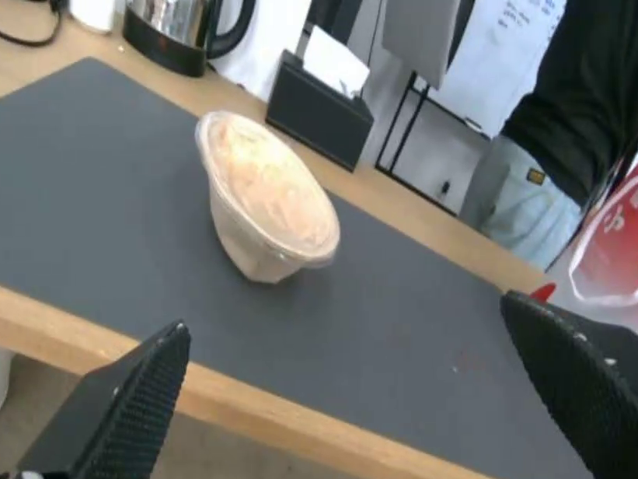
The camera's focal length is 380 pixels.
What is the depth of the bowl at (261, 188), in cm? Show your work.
True span: about 19.2 cm
Edge pixels: (232, 112), (295, 272)
Apparent span = sqrt((295 - 232)^2 + (272 - 112)^2) = 172 px
Distance = focal length * true span / apparent span = 380 * 19.2 / 172 = 42.4 cm
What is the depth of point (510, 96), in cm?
261.0
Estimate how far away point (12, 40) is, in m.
0.471
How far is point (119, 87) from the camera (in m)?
0.530
